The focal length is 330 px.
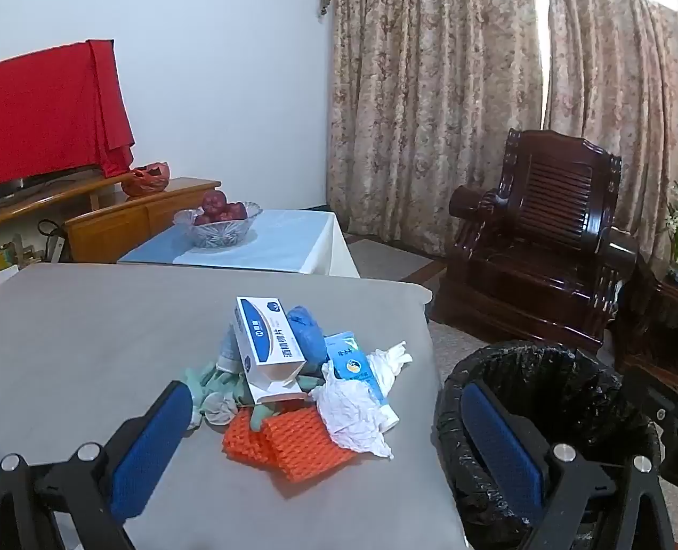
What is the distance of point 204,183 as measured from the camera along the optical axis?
155.0cm

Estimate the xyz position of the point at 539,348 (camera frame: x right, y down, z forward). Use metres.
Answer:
(0.315, 0.110, 0.435)

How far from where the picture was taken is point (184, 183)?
1592mm

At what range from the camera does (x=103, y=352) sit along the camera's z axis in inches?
17.04

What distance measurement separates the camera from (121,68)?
122.6cm

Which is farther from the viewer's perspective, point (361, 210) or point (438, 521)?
point (361, 210)

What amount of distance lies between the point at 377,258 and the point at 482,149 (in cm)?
102.9

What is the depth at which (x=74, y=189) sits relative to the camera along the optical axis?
3.265 ft

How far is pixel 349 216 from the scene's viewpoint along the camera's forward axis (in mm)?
2716

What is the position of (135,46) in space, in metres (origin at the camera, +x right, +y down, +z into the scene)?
(-1.116, -1.317, 1.230)

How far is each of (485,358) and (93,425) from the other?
54.1 centimetres

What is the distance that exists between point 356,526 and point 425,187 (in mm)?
2226

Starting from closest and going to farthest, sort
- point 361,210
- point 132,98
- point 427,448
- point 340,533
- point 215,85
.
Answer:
point 340,533 → point 427,448 → point 132,98 → point 215,85 → point 361,210

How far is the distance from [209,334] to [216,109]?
186.2 centimetres

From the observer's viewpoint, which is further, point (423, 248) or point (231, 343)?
point (423, 248)

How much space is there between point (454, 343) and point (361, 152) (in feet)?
5.554

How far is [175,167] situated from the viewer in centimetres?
174.8

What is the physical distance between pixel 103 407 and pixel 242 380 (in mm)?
216

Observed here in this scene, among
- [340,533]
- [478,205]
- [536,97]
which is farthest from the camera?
[536,97]

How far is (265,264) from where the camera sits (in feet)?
2.540

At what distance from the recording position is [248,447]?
0.931ft

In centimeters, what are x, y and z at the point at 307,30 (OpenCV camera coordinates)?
(-23.5, -200.6, 212.3)

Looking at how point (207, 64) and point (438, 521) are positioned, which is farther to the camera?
point (207, 64)
